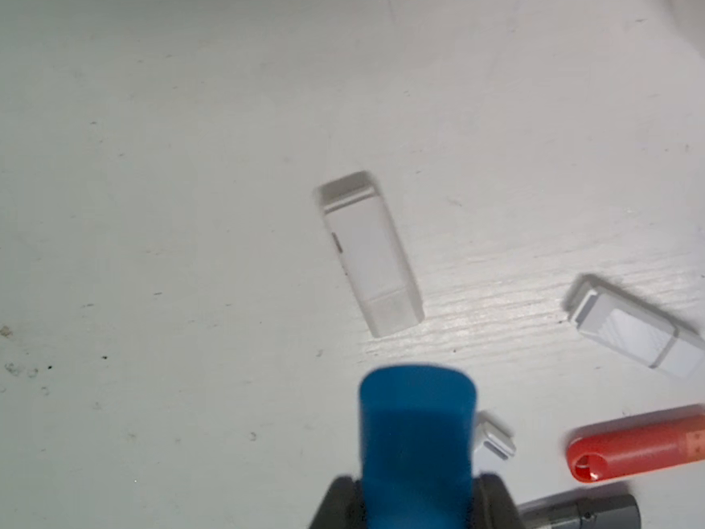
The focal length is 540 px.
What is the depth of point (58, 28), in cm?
16.8
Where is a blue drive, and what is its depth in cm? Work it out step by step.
Location: (416, 399)
Edges: (362, 490), (471, 490)
Span in pixels = 471 - 362 = 109 px
Real span ≈ 1.7 cm
Distance = focal length × real span / span in pixels = 540 × 1.7 / 109 = 8.4 cm
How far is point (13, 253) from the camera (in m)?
0.191
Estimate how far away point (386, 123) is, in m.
0.182
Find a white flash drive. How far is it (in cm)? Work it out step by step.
Location: (357, 218)
Edges: (340, 178), (402, 329)
Span in pixels = √((402 - 340)² + (329 - 178)²) = 163 px
Real span ≈ 5.8 cm
Distance = focal length × real span / span in pixels = 540 × 5.8 / 163 = 19.2 cm
